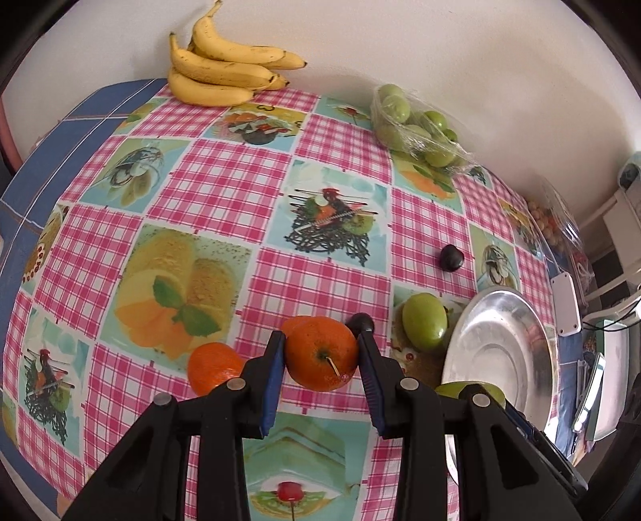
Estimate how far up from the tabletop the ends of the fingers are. The tips are 5.8 centimeters up.
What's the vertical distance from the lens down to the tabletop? The camera is at 18.8 centimeters.
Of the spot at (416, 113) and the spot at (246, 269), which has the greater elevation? It's the spot at (416, 113).
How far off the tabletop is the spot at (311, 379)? Its height is 7.2 centimeters.
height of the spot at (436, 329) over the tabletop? It's 3.1 centimeters up.
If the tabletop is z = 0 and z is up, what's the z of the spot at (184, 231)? It's 0.0 centimeters up.
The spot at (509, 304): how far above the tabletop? Its height is 2.1 centimeters.
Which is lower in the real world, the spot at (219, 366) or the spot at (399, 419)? It's the spot at (219, 366).
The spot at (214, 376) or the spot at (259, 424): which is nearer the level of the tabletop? The spot at (214, 376) is lower.
